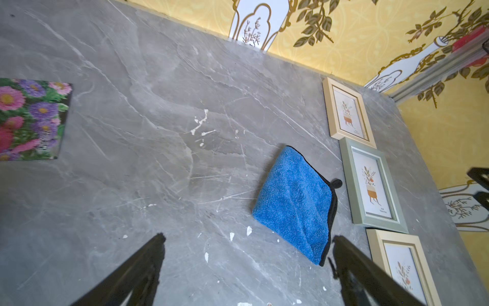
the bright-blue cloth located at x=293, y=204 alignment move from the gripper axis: Right: 86 mm, down: 126 mm.
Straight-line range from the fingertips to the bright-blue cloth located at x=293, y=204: 223 mm.
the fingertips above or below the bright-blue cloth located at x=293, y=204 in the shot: Below.
